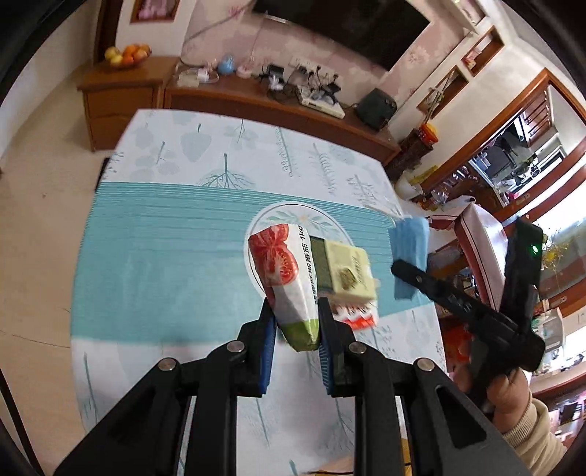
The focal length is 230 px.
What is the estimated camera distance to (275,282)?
0.096 metres

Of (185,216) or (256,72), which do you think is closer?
(185,216)

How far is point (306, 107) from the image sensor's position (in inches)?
47.84

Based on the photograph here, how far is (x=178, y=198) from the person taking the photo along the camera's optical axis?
294 millimetres

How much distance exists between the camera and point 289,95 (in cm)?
120.8

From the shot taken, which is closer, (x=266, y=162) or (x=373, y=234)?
(x=266, y=162)

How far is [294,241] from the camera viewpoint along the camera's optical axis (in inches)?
3.99

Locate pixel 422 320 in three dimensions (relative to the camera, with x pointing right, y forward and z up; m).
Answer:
(0.274, 0.401, -0.152)

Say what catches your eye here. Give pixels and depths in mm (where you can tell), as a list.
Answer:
- chair (480, 242): 773 mm
- fruit bowl (125, 55)
- wooden sideboard (256, 106): 1092 mm
- table (165, 256): 253 mm
- mask (409, 256): 215 mm

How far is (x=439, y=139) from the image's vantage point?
1.667 metres

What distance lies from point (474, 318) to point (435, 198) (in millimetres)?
2416

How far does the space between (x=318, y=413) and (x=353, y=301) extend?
0.553 feet

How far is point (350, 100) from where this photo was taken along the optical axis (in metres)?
1.530

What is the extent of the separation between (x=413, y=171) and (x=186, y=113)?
2.216 m

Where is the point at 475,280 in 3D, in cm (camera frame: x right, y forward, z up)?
(85.8, 79.1, -15.0)

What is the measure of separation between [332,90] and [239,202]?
53.10 inches

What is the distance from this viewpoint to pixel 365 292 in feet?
1.004

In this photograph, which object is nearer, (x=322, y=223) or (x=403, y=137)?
(x=322, y=223)
